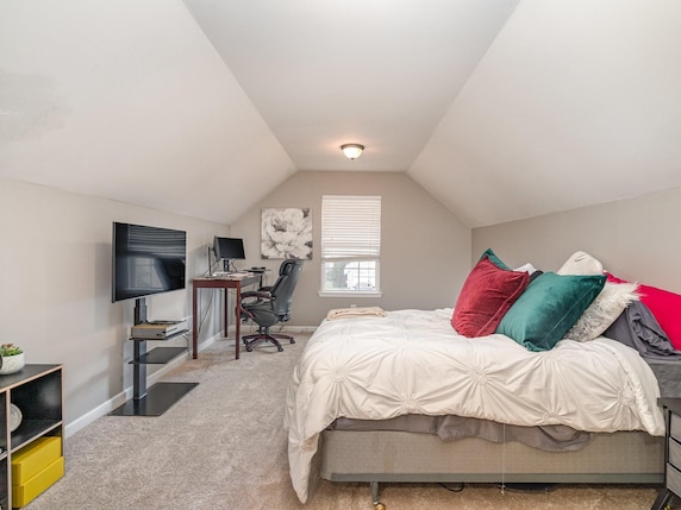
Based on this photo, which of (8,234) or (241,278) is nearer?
(8,234)

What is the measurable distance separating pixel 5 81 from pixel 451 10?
1919mm

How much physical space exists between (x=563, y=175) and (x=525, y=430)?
71.8 inches

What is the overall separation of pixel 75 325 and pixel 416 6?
2.69 m

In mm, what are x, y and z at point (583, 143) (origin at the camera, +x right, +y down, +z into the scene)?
(1442, -662, 2240)

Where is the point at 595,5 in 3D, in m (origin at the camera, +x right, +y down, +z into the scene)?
(1.00, -0.98, 1.48)

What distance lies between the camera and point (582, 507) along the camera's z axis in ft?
5.70

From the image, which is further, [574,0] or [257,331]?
[257,331]

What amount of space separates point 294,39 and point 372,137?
1.79 metres

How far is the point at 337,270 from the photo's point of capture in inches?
223

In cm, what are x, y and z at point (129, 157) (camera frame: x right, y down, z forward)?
(-138, -64, 258)

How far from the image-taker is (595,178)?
2.47 m

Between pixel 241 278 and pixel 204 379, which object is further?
pixel 241 278

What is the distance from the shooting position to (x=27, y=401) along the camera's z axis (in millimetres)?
2041

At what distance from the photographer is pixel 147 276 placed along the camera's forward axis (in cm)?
298

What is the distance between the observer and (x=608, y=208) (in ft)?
8.56

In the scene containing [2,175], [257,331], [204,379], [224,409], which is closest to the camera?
[2,175]

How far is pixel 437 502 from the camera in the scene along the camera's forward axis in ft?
5.86

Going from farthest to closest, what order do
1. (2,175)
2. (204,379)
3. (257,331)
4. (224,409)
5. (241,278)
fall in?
(257,331), (241,278), (204,379), (224,409), (2,175)

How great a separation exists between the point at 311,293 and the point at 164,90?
3.72 metres

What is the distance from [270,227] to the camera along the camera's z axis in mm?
5553

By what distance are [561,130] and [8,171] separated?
3.04 meters

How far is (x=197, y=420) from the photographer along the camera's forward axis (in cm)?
270
